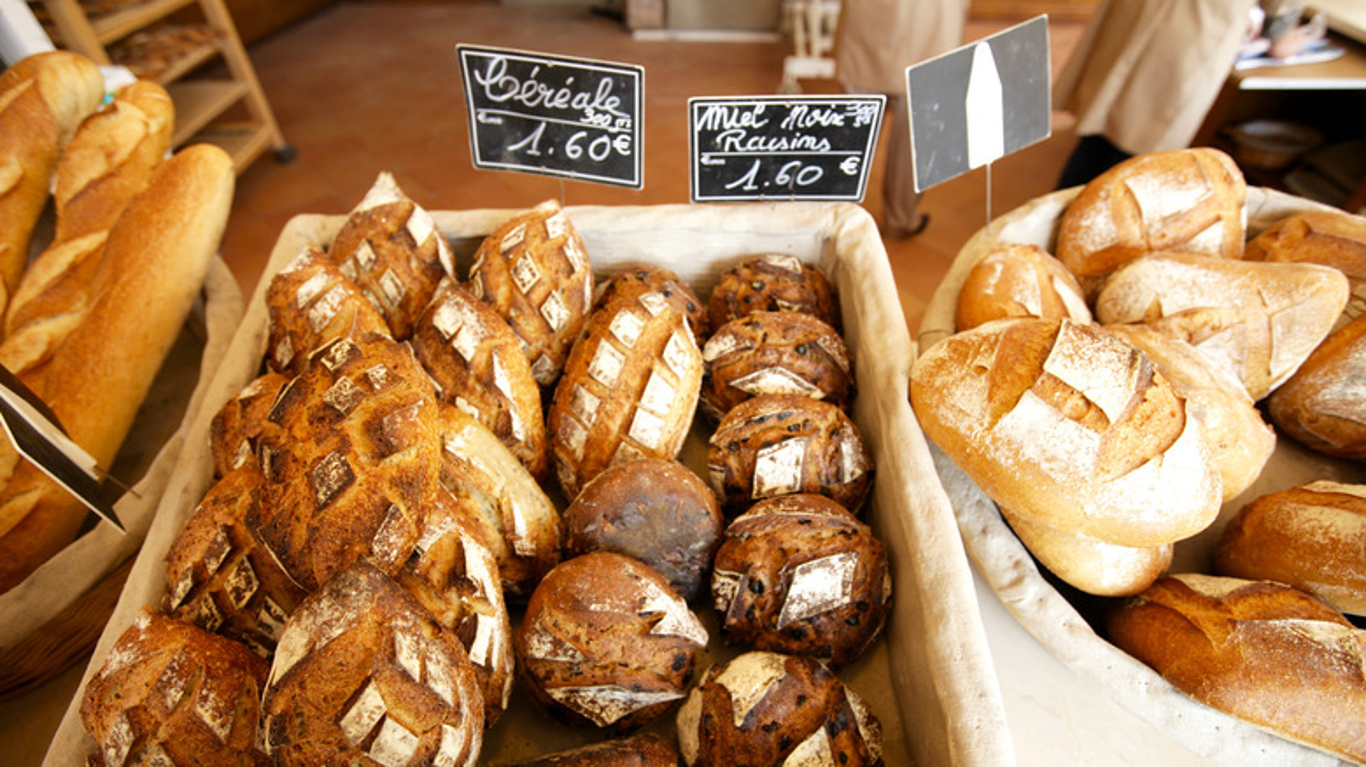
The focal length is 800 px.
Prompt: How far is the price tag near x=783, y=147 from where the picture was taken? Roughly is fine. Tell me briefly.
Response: From the lens, the price tag near x=783, y=147 is about 45 centimetres away.

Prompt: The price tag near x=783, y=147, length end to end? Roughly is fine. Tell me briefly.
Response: Measured along its longest side, the price tag near x=783, y=147 is about 10 centimetres.

